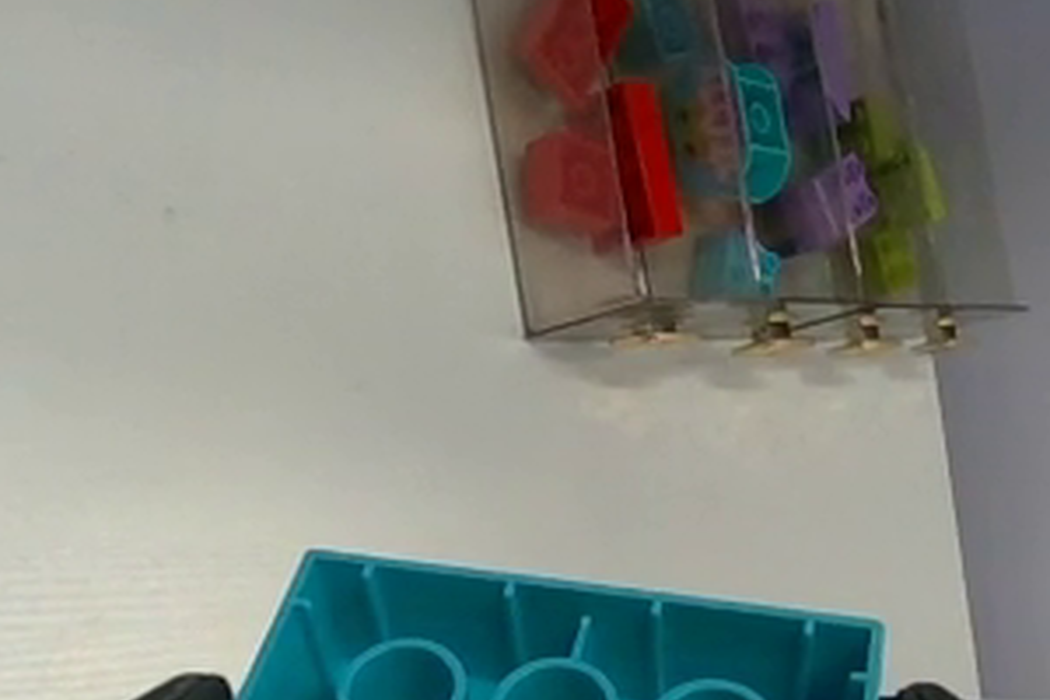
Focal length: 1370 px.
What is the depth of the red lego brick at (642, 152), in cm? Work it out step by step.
Actual size ≈ 6.3 cm
Edge pixels: (631, 83), (657, 238)
Size in pixels = √((657 - 631)² + (238 - 83)²) = 157 px
Depth = focal length · actual size / size in pixels = 1370 · 6.3 / 157 = 55.0 cm
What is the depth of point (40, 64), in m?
0.396
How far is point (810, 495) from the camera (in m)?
0.666
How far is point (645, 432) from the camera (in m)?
0.580
